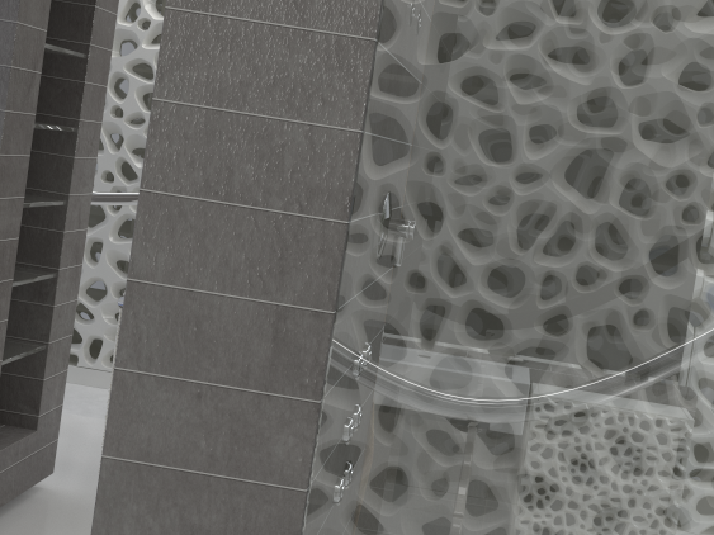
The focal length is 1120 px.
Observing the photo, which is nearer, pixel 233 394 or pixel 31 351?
pixel 233 394

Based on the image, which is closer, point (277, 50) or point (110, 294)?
point (277, 50)

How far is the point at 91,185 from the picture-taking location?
4.26 meters

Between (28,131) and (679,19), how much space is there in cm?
258

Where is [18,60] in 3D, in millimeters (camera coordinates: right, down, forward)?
(-1019, -629, 3496)

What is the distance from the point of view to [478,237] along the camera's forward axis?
161cm

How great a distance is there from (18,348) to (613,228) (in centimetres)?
289

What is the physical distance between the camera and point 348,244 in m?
1.64

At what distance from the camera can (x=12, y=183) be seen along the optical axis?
3.60 meters

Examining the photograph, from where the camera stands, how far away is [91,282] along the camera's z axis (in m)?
6.63

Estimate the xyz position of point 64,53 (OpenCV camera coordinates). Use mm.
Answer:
(-992, -730, 3920)

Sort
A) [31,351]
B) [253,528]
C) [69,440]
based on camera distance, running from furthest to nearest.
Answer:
1. [69,440]
2. [31,351]
3. [253,528]

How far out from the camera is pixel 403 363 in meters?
1.65

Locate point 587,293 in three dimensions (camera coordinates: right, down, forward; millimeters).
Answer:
(332, 38, 1600)

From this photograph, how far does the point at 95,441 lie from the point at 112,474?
3445 mm

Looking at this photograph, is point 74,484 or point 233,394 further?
point 74,484

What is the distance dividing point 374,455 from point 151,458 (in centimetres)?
33

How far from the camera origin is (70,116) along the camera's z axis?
159 inches

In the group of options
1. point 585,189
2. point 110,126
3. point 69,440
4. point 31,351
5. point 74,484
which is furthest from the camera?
point 110,126

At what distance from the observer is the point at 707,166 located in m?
1.56

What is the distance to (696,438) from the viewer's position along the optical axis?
5.23 feet

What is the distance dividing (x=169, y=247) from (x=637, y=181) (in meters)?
0.69

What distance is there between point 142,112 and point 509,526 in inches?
204
